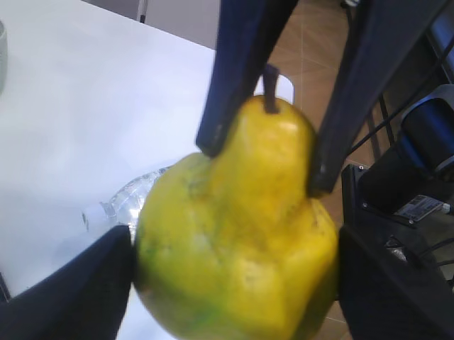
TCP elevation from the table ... 25 cm
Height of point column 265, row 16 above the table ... 33 cm
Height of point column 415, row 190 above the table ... 9 cm
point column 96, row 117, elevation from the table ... 0 cm
